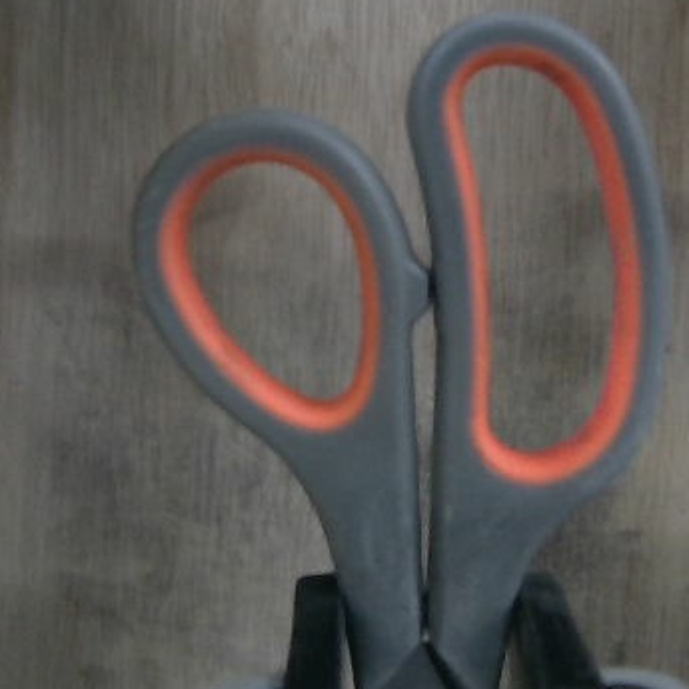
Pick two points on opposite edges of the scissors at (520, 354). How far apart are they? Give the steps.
Physical span ≈ 6.5 cm
Edge pixels: (290, 469), (668, 282)
Span in the image = sqrt((668 - 290)^2 + (469 - 282)^2) = 422 px
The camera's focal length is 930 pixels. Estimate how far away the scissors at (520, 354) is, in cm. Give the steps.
Depth = focal length * physical span / span in the image = 930 * 6.5 / 422 = 14.3 cm
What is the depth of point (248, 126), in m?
0.14
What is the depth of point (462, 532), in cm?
14.2
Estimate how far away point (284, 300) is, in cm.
20.0
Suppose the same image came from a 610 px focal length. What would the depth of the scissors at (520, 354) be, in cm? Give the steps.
Depth = focal length * physical span / span in the image = 610 * 6.5 / 422 = 9.4 cm
